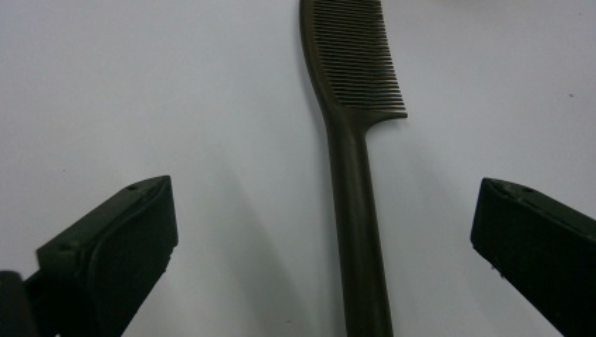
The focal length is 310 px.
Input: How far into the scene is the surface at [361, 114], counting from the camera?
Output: About 0.156 m
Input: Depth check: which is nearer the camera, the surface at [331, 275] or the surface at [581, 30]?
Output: The surface at [331, 275]
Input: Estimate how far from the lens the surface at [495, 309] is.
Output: About 0.145 m
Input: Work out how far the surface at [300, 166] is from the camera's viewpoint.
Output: About 0.155 m
